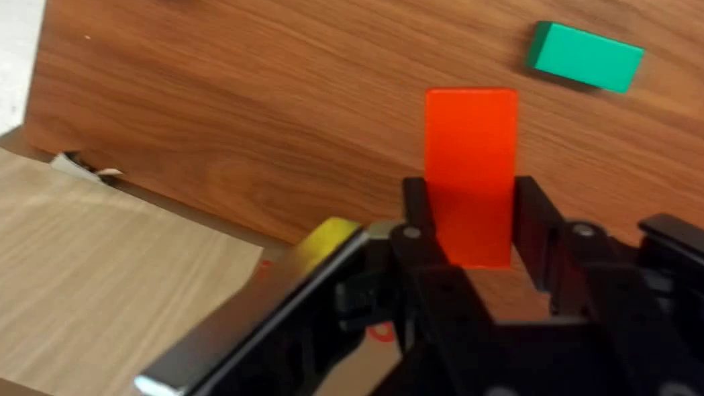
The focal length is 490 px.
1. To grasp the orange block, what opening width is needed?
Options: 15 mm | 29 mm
29 mm
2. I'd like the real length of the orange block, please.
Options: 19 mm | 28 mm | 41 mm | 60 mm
60 mm
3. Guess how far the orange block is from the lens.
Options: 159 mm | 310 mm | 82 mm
159 mm
